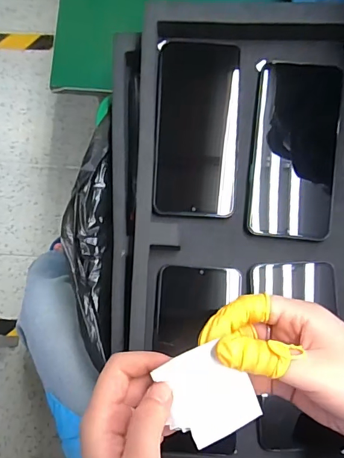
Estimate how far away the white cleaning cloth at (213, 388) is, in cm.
24.1
